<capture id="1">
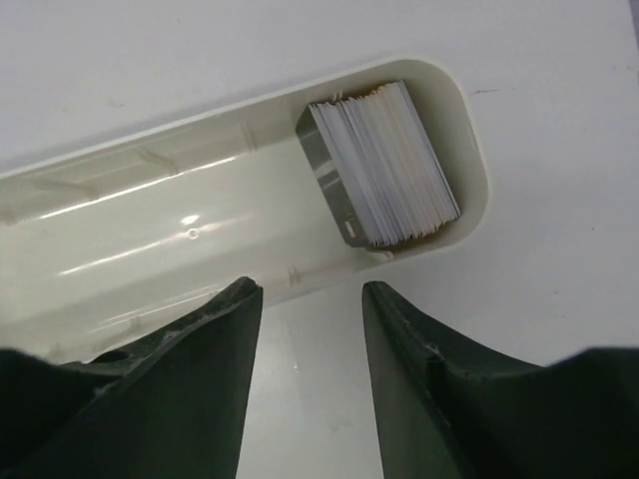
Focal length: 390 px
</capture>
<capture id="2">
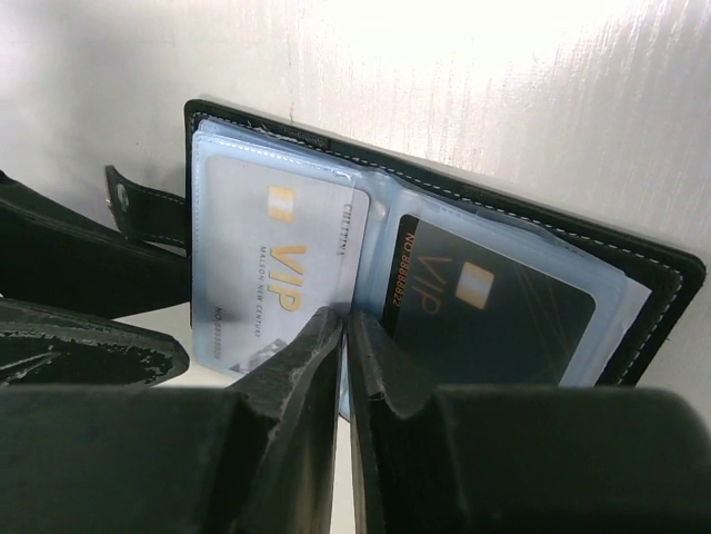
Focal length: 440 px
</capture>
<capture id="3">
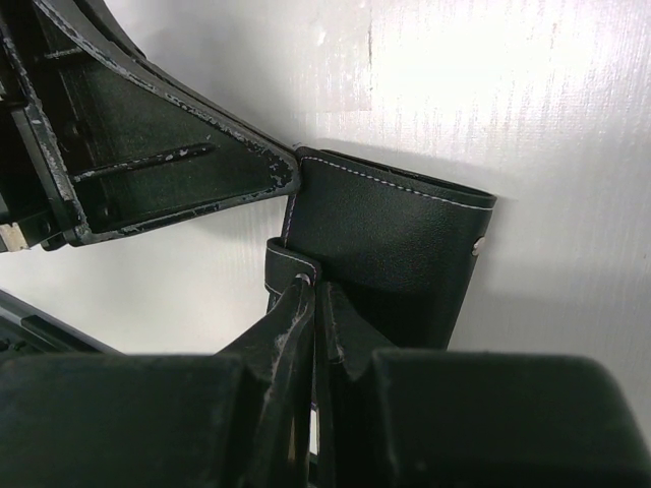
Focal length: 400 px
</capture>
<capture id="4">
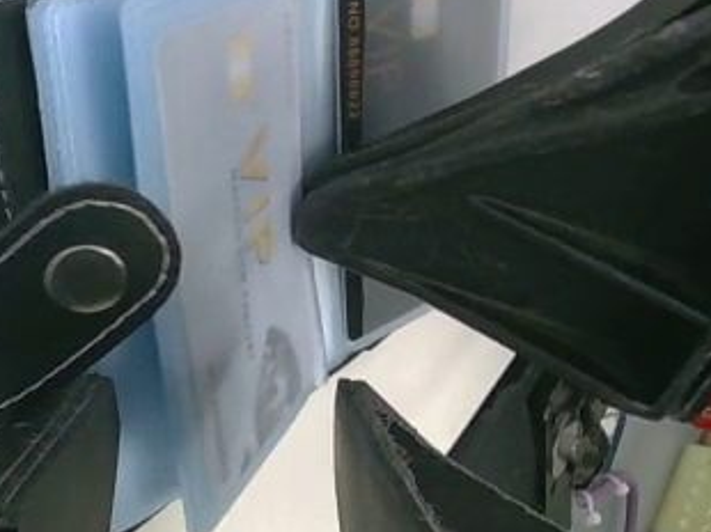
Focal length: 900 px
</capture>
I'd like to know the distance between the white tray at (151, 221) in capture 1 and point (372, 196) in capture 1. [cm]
roughly 15.4cm
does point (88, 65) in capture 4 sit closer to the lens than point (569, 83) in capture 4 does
yes
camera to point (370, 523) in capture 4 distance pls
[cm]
roughly 8.9cm
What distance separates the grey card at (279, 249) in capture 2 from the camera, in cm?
roughly 14.5cm
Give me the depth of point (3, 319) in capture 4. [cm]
roughly 11.6cm
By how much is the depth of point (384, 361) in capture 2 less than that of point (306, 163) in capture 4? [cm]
8.0cm
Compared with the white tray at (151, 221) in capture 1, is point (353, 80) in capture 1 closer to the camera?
yes
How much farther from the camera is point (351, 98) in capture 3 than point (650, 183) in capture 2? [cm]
4.7cm
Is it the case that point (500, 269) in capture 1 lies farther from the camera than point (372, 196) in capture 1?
yes
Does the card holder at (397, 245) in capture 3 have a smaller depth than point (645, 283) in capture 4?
yes
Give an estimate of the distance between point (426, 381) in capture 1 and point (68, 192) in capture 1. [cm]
roughly 26.4cm
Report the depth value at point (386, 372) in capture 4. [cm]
roughly 25.2cm
